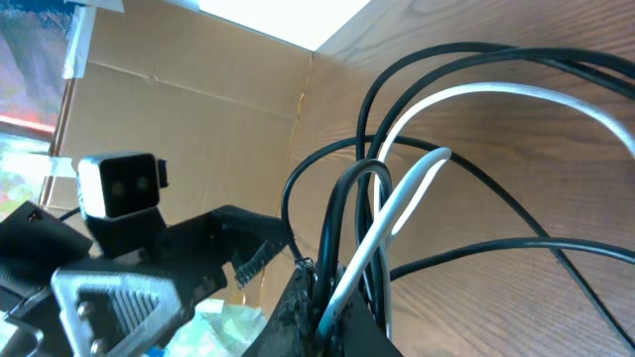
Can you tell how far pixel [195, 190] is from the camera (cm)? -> 91.4
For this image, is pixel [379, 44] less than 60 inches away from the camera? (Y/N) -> Y
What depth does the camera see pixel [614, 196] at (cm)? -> 21.7
